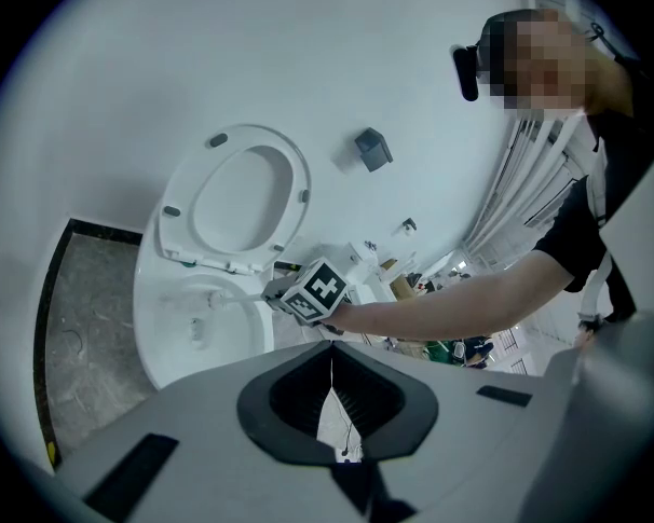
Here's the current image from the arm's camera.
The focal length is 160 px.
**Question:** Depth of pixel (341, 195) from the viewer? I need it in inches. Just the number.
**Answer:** 37.7

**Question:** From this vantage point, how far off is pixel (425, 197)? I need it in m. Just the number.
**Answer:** 1.320

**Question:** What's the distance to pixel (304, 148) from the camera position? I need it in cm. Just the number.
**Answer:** 62.2

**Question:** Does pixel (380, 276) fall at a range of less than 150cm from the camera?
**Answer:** No.

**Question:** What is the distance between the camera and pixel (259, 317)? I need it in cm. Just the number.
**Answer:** 51.1

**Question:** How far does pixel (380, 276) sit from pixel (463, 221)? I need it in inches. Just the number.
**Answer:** 75.8

